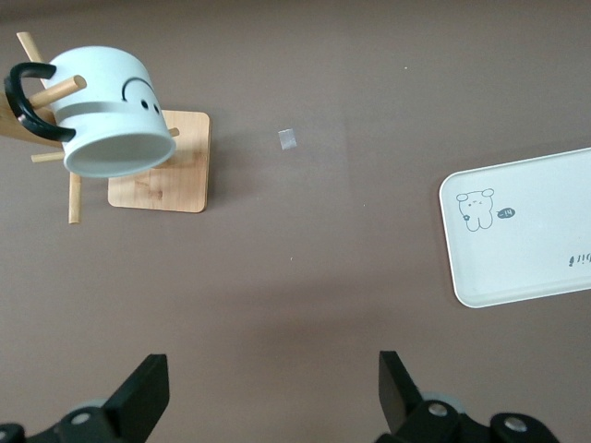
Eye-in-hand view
How far is the white cup displaced sideways from the gripper fingers?
Something like 144 millimeters to the left.
How far ahead of the fingertips is the white cup, measured along the gripper's pointing direction?
Close to 142 millimeters.
Tell me whether the white cup is above or below the gripper axis in the wrist view, and how far.
Move 130 millimeters up.
